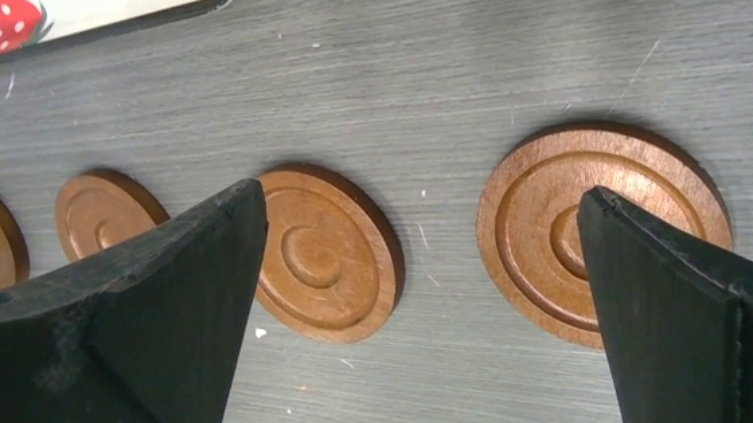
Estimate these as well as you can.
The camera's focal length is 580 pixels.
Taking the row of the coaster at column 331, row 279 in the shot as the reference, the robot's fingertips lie above it.
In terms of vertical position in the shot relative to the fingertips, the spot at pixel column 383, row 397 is further down.
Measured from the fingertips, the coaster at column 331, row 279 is 20 cm away.
